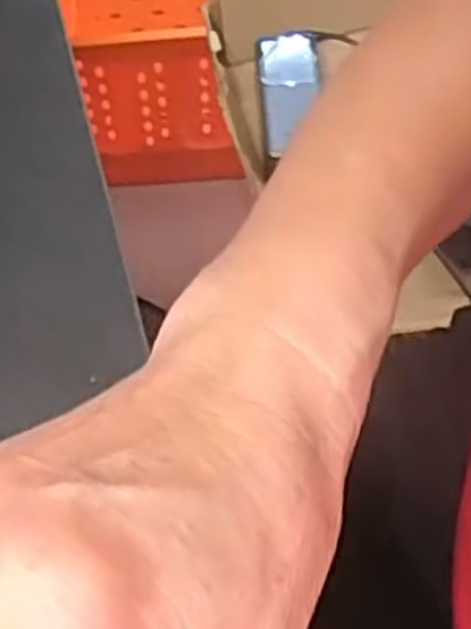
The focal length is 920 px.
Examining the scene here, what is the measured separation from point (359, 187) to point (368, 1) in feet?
2.07

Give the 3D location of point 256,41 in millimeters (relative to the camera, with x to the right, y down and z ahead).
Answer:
(21, -251, 832)

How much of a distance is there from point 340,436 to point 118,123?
3.074ft

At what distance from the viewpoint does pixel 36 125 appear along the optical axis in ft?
1.20

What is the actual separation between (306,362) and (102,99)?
903 millimetres

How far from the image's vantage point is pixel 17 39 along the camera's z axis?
0.38 meters

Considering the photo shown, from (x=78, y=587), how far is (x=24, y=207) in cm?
21.7

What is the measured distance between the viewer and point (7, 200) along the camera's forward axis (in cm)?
34.8

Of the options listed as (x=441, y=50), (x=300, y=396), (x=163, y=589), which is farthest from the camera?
(x=441, y=50)

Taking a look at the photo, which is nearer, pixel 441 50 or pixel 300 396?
pixel 300 396

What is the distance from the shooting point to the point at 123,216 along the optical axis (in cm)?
120.4

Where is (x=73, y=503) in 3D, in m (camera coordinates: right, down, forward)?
(-0.029, 0.033, 0.166)

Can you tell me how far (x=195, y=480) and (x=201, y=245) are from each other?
1071 millimetres

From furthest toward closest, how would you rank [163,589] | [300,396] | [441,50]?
[441,50]
[300,396]
[163,589]

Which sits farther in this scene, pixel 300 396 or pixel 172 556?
pixel 300 396

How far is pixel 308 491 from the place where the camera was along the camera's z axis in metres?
0.19

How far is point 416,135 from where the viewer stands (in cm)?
26.3

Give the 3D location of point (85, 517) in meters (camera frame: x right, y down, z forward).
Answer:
(-0.026, 0.034, 0.164)

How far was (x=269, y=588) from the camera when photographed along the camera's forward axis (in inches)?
7.17

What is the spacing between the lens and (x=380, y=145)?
25.6 cm

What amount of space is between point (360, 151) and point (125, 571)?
5.38 inches

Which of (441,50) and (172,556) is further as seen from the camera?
(441,50)

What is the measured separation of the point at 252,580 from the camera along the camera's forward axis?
0.18 meters
